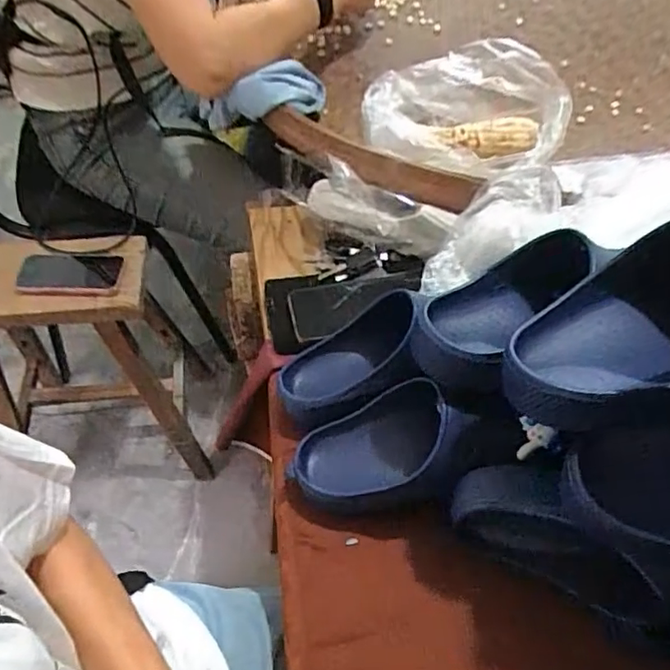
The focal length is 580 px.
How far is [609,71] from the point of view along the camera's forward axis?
3.371ft

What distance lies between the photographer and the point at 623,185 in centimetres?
62.5

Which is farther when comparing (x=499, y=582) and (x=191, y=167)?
(x=191, y=167)

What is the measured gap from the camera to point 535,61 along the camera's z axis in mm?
785

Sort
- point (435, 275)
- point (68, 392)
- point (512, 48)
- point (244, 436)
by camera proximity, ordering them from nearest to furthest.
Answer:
point (435, 275) → point (244, 436) → point (512, 48) → point (68, 392)

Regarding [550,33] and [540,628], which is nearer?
[540,628]

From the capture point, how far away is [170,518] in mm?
1217

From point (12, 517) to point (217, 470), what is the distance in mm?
1044

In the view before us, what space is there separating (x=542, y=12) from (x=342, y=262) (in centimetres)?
65.7

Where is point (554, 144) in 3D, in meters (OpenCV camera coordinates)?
(0.255, -0.212, 0.731)

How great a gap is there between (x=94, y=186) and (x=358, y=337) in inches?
31.51

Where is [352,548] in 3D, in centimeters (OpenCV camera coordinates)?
(1.6, 20.7, 52.6)

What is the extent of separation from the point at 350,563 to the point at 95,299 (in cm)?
64.1

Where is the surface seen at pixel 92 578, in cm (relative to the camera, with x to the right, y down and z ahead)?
(-16.7, 16.9, 37.1)

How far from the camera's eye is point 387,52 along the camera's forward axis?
1113 mm

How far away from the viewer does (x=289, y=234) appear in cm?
82.1

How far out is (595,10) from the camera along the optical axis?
1111 mm

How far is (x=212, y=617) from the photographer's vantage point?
56.9 centimetres

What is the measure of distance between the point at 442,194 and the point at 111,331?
1.936ft

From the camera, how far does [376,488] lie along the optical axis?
19.98 inches

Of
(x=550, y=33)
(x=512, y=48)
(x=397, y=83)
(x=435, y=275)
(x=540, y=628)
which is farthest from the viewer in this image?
(x=550, y=33)

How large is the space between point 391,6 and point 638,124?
20.41 inches

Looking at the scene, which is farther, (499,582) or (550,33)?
(550,33)
